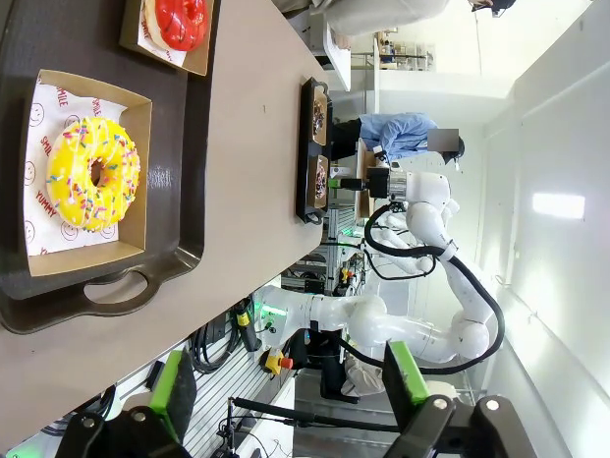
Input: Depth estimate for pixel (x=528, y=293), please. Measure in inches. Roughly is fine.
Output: 129 inches
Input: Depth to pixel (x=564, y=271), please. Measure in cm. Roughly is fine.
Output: 261 centimetres
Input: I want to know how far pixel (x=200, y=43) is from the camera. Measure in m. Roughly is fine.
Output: 0.37 metres
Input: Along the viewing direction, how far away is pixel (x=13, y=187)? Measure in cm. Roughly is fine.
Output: 20 centimetres
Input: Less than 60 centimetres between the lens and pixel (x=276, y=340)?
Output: no
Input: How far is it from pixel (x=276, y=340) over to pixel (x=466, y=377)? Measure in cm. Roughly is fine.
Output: 445 centimetres
